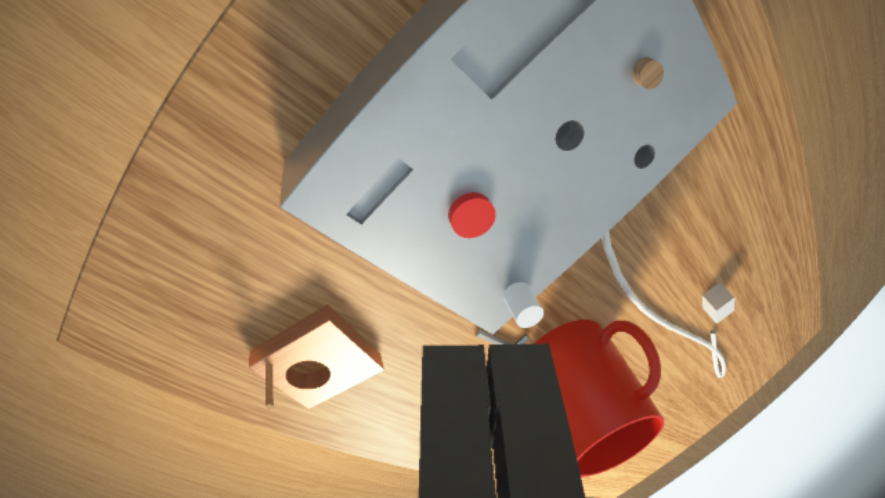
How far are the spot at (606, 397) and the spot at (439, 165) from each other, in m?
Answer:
0.230 m
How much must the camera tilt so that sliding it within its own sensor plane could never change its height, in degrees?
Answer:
39 degrees
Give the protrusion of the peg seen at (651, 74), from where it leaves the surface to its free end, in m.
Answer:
0.006 m
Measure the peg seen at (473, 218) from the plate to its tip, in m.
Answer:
0.006 m
